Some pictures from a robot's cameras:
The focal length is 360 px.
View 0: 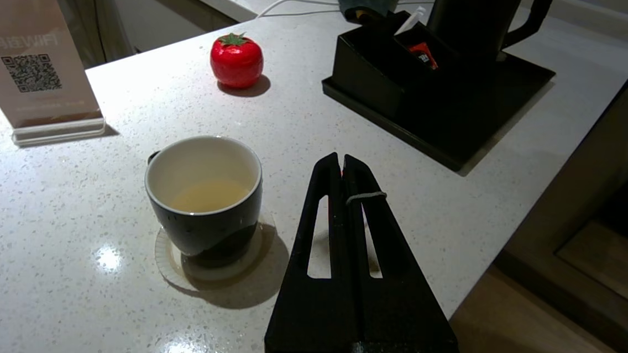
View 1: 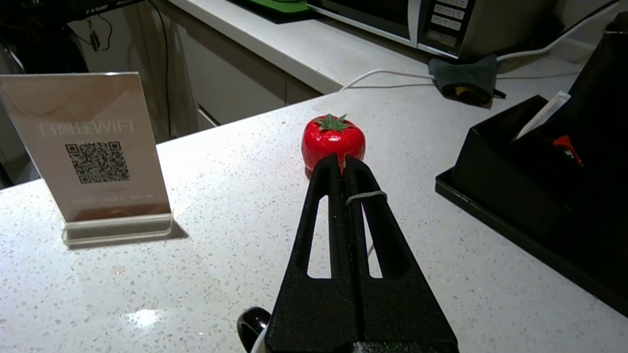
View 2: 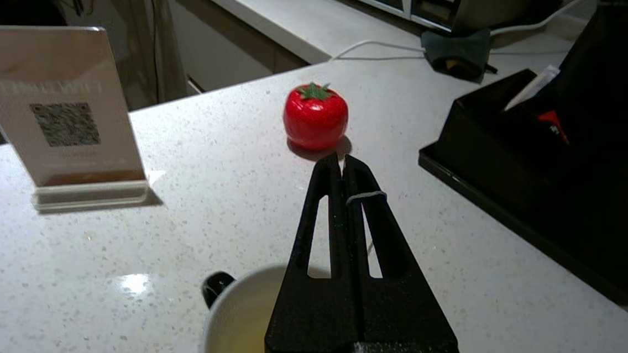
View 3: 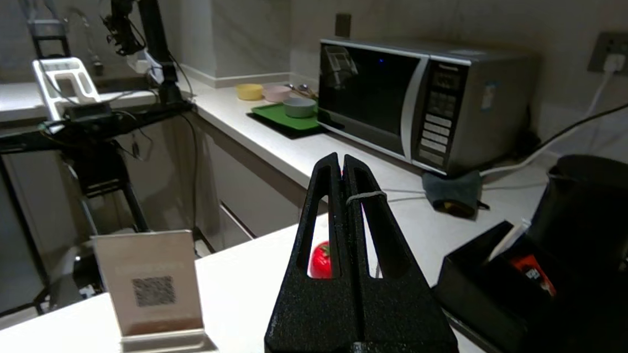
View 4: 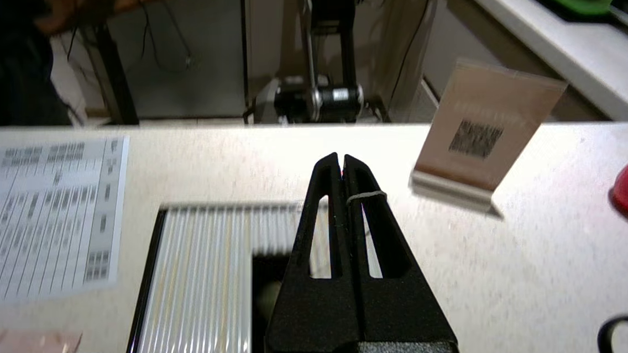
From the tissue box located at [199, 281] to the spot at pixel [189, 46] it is 1.572 metres.
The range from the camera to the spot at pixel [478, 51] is 1.078 metres.
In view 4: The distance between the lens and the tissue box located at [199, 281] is 0.177 metres.
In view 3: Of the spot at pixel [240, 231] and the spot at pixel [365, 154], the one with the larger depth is the spot at pixel [240, 231].
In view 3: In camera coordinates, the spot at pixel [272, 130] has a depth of 1.147 metres.
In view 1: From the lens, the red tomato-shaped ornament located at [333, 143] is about 0.402 metres away.
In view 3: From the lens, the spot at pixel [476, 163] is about 0.865 metres away.
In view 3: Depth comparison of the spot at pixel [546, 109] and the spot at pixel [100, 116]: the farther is the spot at pixel [100, 116].
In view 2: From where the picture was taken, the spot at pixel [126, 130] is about 0.319 metres away.
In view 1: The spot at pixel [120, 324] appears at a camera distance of 0.280 metres.
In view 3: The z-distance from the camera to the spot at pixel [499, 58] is 0.766 metres.
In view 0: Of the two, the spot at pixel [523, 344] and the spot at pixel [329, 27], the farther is the spot at pixel [523, 344].
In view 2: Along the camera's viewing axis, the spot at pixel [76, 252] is 0.300 metres out.
